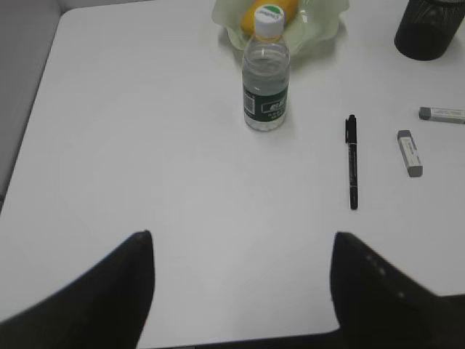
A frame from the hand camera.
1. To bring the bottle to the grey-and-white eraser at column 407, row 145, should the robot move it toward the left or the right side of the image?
Right
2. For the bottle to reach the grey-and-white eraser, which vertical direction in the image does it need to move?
Down
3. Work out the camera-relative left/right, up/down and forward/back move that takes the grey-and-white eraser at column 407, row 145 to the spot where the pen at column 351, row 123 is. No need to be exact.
Left: 6 cm; up: 3 cm; forward: 3 cm
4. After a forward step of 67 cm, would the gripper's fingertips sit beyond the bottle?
Yep
